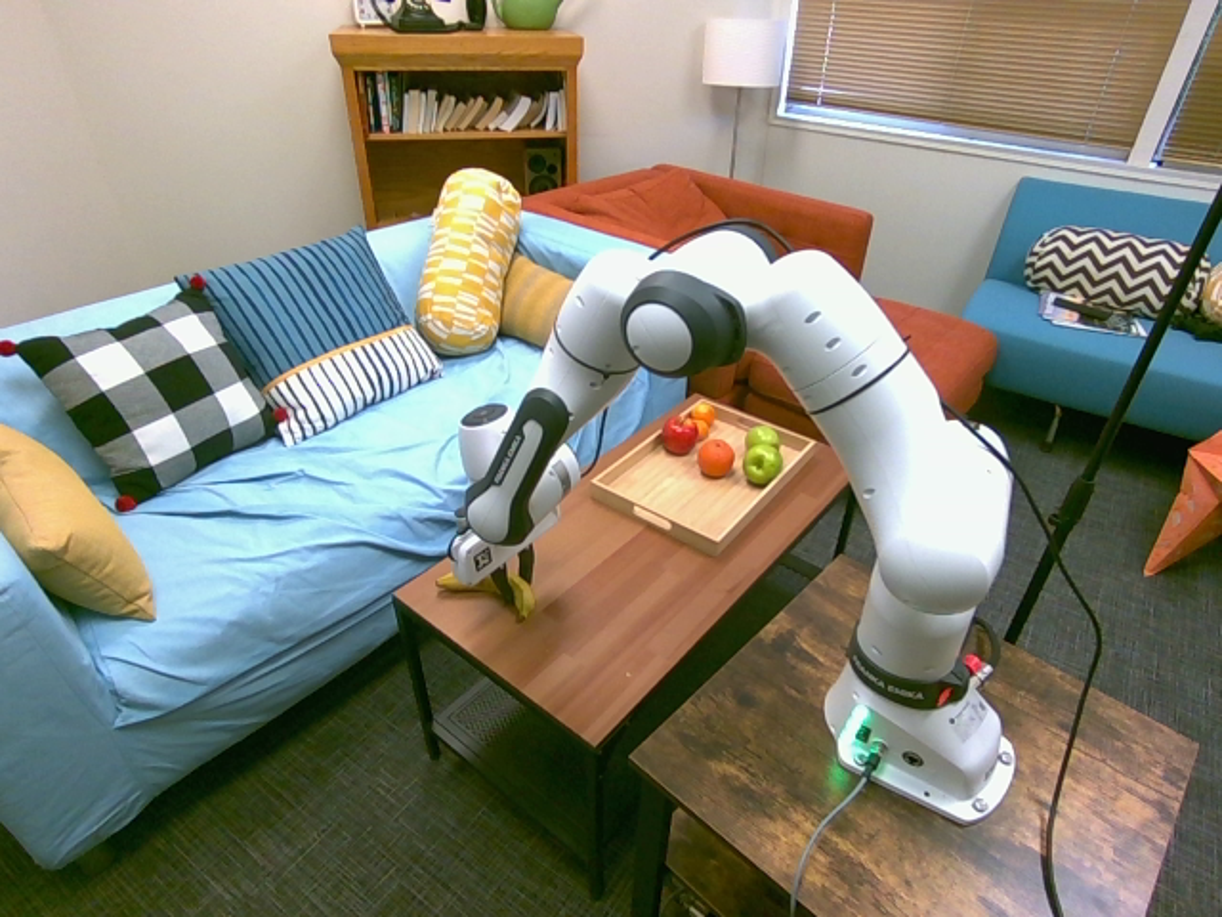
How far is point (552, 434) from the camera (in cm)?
87.3
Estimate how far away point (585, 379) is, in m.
0.855
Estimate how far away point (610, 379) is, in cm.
85.9
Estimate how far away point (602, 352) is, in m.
0.831
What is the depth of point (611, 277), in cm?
79.0
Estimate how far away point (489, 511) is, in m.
0.954
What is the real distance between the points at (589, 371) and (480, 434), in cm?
24.1
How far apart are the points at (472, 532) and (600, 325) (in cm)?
43.4
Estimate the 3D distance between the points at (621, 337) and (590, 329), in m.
0.035
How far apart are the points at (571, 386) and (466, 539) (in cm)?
35.7
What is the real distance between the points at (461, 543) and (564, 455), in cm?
21.2
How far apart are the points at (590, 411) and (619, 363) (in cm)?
7.1
